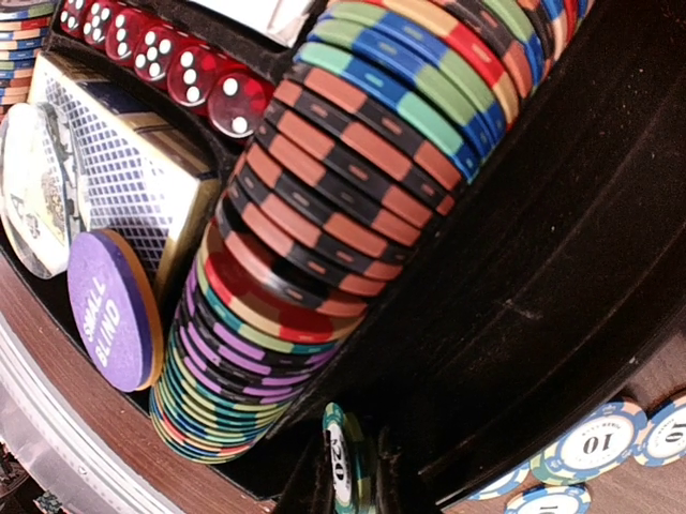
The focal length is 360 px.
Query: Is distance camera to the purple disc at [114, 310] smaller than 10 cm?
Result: yep
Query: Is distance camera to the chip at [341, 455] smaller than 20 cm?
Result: yep
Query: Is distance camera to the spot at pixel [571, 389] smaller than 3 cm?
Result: nope
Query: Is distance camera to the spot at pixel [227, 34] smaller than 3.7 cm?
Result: nope
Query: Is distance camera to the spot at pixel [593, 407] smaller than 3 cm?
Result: nope
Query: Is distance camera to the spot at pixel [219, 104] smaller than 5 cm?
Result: nope
